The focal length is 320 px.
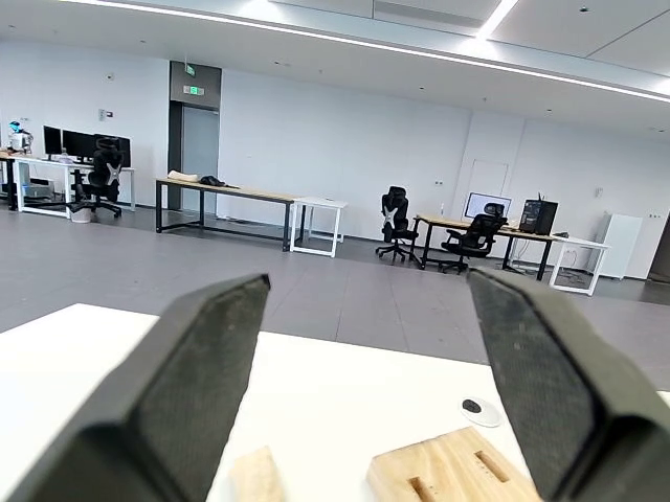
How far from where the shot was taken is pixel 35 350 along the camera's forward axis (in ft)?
1.386

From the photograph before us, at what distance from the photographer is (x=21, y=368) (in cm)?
38.9

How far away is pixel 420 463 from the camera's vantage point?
11.69 inches

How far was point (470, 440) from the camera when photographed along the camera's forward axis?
0.334m

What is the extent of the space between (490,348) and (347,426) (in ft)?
1.106

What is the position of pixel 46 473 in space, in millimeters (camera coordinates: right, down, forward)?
(-39, 26, 40)

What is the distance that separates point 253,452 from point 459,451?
205 millimetres

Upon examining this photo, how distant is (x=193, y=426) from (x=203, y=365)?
1.1cm

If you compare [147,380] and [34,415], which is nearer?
[147,380]

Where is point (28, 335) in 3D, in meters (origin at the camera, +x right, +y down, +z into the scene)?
(-0.466, 0.098, 0.450)

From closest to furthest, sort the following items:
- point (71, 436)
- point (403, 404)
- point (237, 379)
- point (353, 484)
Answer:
point (71, 436), point (237, 379), point (353, 484), point (403, 404)

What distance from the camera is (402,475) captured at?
28.4 cm

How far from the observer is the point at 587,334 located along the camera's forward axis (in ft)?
0.191

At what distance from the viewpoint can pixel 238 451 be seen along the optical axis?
1.052 feet

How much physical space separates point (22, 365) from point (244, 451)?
319mm

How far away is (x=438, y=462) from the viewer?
29.9 centimetres

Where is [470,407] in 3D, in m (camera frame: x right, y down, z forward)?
(0.162, 0.197, 0.446)

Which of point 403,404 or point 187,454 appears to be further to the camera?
point 403,404

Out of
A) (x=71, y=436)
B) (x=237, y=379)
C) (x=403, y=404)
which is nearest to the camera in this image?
(x=71, y=436)

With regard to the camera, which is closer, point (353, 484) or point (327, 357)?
point (353, 484)

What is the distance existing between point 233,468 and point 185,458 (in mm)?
297

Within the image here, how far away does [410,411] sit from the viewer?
1.372 ft

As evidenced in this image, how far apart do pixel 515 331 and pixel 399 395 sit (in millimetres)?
413
